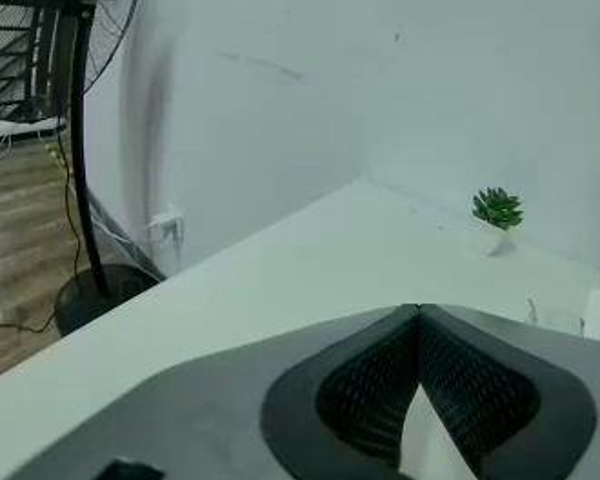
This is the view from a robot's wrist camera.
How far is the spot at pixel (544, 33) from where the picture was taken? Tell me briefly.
Roughly 207 mm from the viewpoint.
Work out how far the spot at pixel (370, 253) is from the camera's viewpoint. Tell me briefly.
It's roughly 282 mm from the lens.
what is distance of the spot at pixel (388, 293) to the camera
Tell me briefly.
The spot at pixel (388, 293) sits about 237 mm away.
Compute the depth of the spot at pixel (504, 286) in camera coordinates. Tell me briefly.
Around 252 mm.
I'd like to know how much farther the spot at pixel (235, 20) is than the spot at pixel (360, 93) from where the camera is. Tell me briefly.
Depth difference is 105 mm.
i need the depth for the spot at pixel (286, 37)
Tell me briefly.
463 mm.
